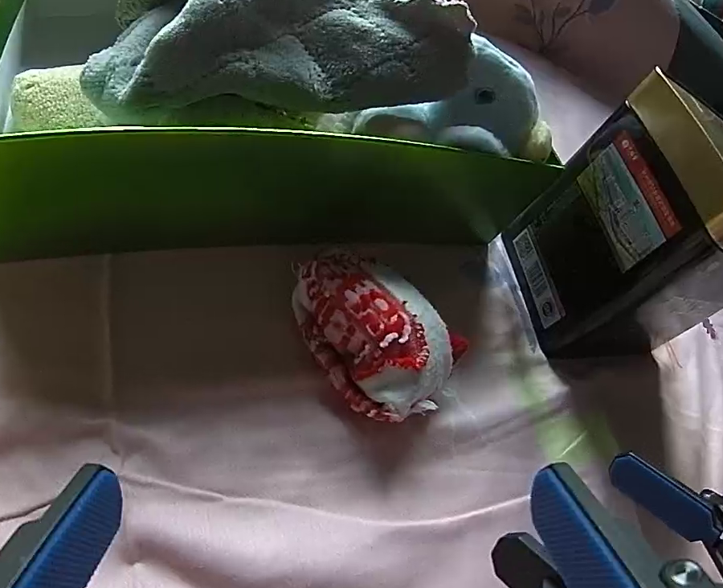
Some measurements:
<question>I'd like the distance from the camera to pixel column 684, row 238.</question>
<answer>From where the picture was taken, pixel column 684, row 238 is about 0.183 m away.</answer>
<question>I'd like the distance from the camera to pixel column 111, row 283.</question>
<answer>From where the picture was taken, pixel column 111, row 283 is about 0.181 m away.</answer>
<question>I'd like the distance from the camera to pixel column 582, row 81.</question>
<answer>From where the picture was taken, pixel column 582, row 81 is about 0.547 m away.</answer>
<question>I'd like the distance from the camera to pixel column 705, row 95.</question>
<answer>From where the picture was taken, pixel column 705, row 95 is about 0.664 m away.</answer>
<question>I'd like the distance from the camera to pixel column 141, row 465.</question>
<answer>From where the picture was taken, pixel column 141, row 465 is about 0.152 m away.</answer>
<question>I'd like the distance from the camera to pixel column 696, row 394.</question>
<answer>From where the picture was taken, pixel column 696, row 394 is about 0.316 m away.</answer>
